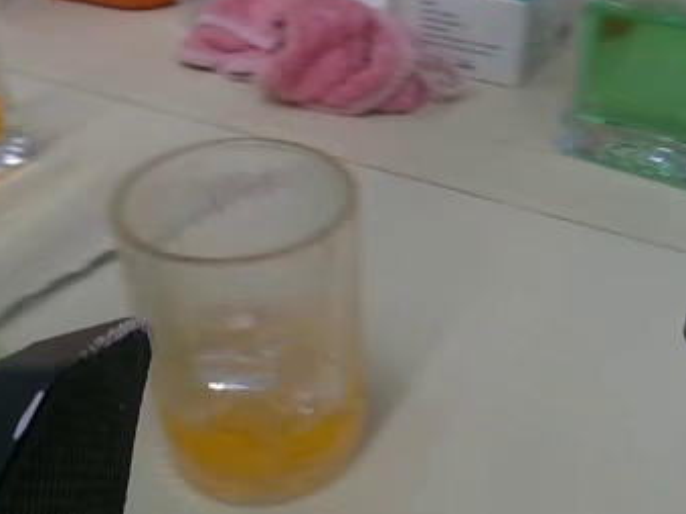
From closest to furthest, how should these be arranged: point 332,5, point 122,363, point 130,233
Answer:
point 122,363 → point 130,233 → point 332,5

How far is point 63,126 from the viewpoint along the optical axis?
1.533 feet

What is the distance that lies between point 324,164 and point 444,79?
0.27 meters

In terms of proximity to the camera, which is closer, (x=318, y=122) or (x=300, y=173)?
(x=300, y=173)

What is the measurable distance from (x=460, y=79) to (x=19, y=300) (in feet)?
0.96

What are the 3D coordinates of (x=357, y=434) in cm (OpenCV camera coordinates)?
(0.5, 5.7, 25.7)

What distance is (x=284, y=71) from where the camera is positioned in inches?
18.16

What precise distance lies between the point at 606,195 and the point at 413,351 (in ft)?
0.51

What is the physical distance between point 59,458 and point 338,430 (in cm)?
17.7

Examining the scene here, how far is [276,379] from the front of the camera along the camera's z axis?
0.22 meters

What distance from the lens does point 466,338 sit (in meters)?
0.30

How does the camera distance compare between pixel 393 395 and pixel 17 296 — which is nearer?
pixel 393 395

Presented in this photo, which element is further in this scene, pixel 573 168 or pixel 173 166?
pixel 573 168

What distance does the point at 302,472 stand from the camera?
0.792ft

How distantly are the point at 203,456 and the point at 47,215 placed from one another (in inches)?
7.86

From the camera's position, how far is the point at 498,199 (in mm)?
392

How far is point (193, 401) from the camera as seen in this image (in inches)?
8.98

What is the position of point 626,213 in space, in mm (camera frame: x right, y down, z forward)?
(135, -21, 379)

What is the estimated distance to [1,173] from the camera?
0.42 m

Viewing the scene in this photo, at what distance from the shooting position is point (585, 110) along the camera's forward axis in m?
0.41

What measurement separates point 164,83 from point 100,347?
0.45m

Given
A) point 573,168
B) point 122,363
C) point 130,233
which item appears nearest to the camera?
point 122,363

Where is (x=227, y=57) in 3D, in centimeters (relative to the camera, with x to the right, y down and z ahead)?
(-7.5, -12.9, 51.9)
